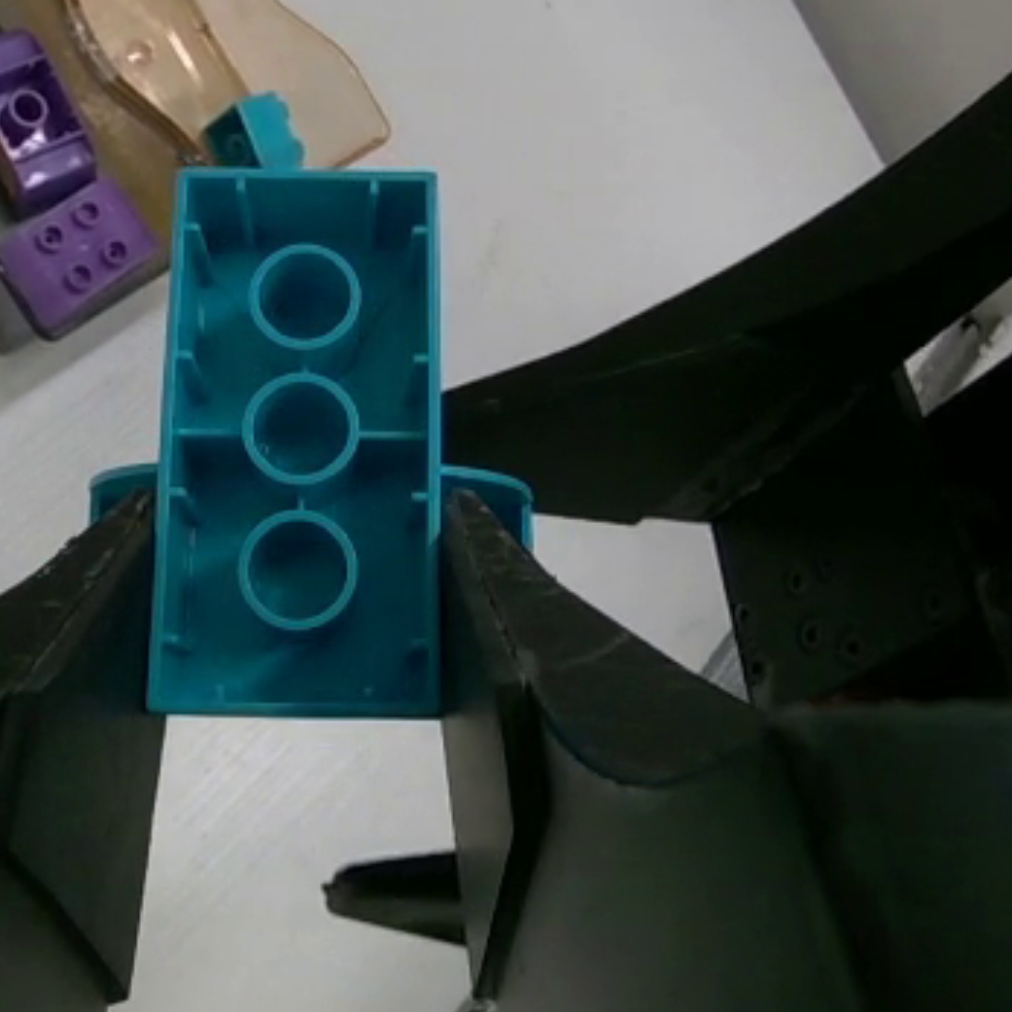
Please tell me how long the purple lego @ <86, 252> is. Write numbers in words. five centimetres
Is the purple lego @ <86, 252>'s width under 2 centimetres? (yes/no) no
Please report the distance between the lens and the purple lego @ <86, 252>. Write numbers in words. thirty-nine centimetres
